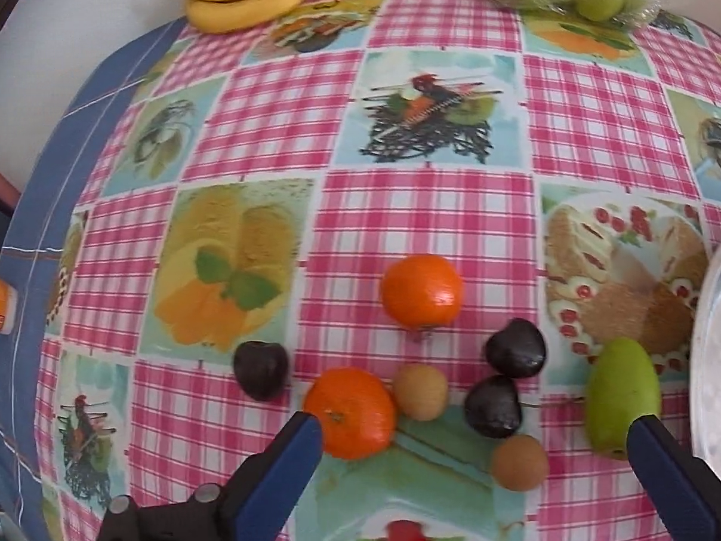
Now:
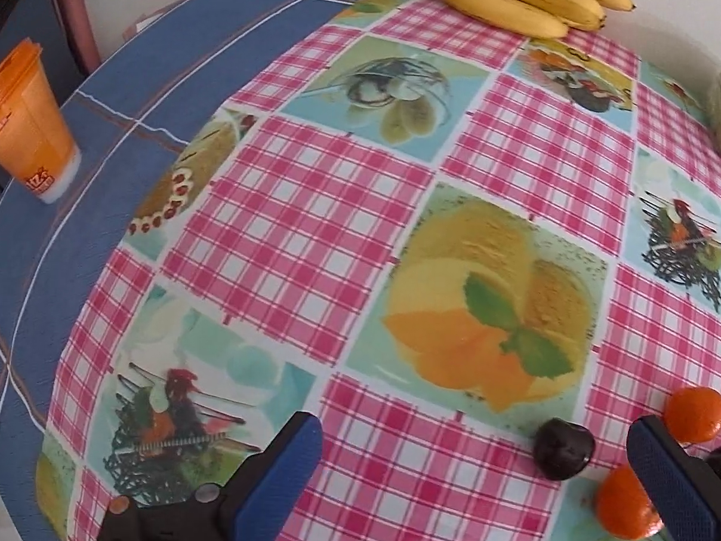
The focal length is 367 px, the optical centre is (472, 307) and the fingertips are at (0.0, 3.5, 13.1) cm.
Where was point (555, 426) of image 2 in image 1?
[239, 348]
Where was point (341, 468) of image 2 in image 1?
[150, 427]
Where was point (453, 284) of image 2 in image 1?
[189, 263]
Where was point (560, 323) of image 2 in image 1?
[265, 255]
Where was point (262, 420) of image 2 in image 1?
[113, 408]
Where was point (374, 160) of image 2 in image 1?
[145, 200]
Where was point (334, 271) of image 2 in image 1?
[130, 292]
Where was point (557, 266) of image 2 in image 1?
[263, 206]
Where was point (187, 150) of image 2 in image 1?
[62, 255]
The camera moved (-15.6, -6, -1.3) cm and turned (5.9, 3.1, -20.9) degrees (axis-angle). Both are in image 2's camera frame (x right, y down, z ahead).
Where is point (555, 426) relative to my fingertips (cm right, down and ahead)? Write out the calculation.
Same point in image 1: (239, 348)
Lens distortion: too large to triangulate
Estimated depth ≈ 15.3 cm
Right of the camera ≈ 3.7 cm
Down from the camera ≈ 5.2 cm
From the fingertips = (right, down, depth) - fingertips = (3.7, 5.2, 15.3) - (0.0, 3.5, 13.1) = (3.7, 1.7, 2.2) cm
Between the fingers? no
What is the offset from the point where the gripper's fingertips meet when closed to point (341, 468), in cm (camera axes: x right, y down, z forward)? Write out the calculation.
Same point in image 1: (150, 427)
Lens distortion: too large to triangulate
Estimated depth ≈ 14.3 cm
Right of the camera ≈ -5.7 cm
Down from the camera ≈ 7.0 cm
From the fingertips = (right, down, depth) - fingertips = (-5.7, 7.0, 14.3) - (0.0, 3.5, 13.1) = (-5.7, 3.5, 1.2) cm
Between the fingers? no
